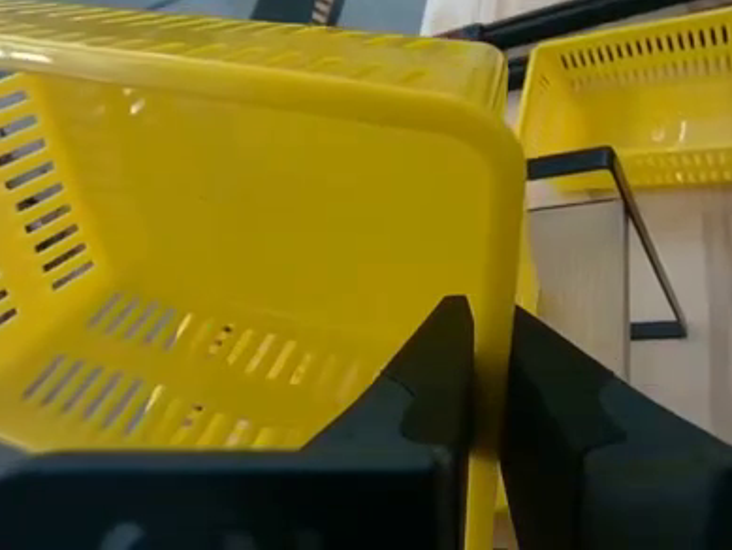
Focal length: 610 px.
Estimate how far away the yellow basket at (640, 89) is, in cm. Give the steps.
Real span ≈ 12.8 cm
Opposite edges: (636, 25), (636, 185)
Span in the image = 185 - 25 = 160 px
Depth = focal length · real span / span in the image = 610 · 12.8 / 160 = 48.8 cm
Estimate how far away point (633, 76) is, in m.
0.498
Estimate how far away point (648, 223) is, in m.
0.443
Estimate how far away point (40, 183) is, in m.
0.194
